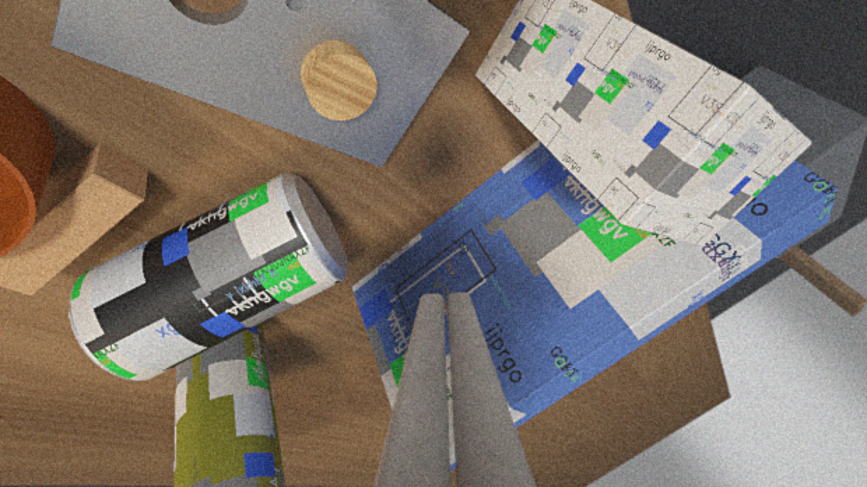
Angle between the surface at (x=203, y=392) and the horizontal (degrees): 90
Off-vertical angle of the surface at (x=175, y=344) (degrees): 88
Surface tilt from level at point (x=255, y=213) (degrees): 77
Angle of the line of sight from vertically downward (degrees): 51
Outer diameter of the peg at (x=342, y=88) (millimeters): 32
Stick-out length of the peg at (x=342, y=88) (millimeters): 15
